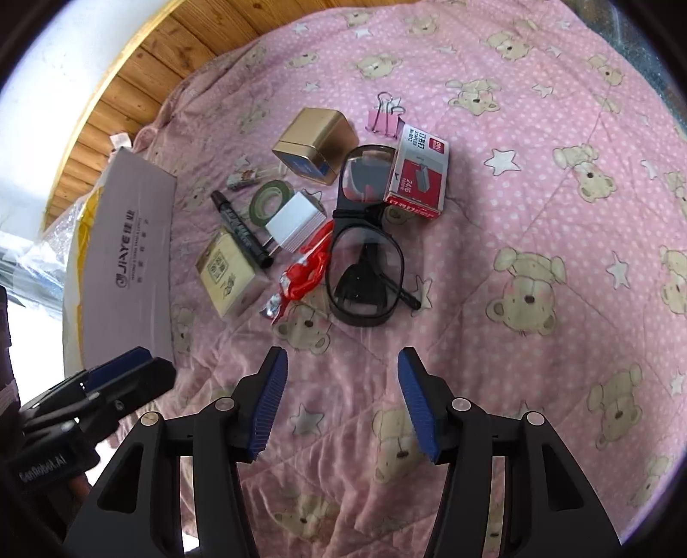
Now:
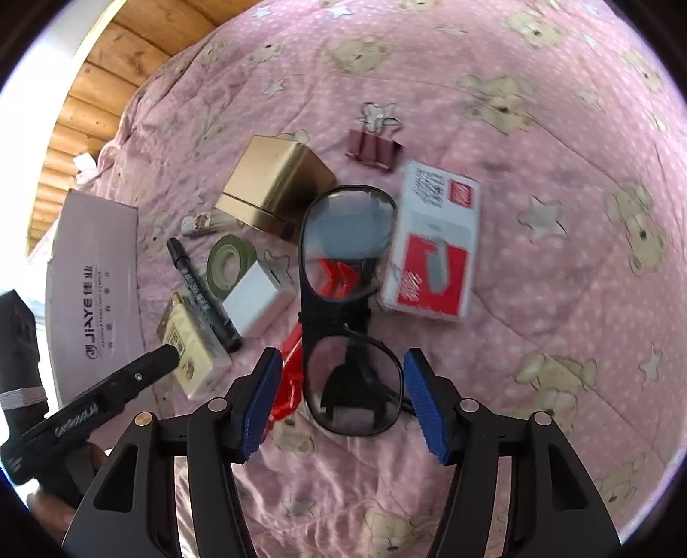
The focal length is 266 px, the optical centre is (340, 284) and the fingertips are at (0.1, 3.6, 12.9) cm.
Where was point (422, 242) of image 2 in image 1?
[412, 163]
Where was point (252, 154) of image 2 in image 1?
[302, 118]
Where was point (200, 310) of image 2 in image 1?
[240, 237]
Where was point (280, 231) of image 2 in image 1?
[319, 166]
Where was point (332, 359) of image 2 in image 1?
[349, 257]
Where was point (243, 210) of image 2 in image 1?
[296, 150]
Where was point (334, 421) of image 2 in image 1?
[348, 306]
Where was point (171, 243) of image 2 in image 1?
[214, 194]
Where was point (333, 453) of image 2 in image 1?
[347, 347]
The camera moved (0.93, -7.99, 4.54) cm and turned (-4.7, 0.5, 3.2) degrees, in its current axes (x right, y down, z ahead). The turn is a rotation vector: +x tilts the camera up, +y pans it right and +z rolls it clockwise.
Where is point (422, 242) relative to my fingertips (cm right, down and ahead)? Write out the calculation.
In image 1: (412, 163)
Lens distortion: too large to triangulate
Depth ≈ 11.0 cm
Right of the camera = (x - centre x) * depth / focal length = (422 - 340) * 11.0 / 266 = 3.4 cm
Down from the camera = (y - centre y) * depth / focal length = (242 - 284) * 11.0 / 266 = -1.7 cm
From the fingertips = (right, down, depth) - fingertips = (3.4, -1.7, 11.0) - (0.1, 3.6, 12.9) = (3.3, -5.3, -1.9) cm
Between the fingers? no
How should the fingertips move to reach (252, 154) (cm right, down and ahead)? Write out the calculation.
In image 1: (302, 118)
Lens distortion: too large to triangulate
Depth ≈ 13.6 cm
Right of the camera ≈ -5.2 cm
Down from the camera ≈ -7.7 cm
From the fingertips = (right, down, depth) - fingertips = (-5.2, -7.7, 13.6) - (0.1, 3.6, 12.9) = (-5.3, -11.3, 0.7) cm
Between the fingers? no
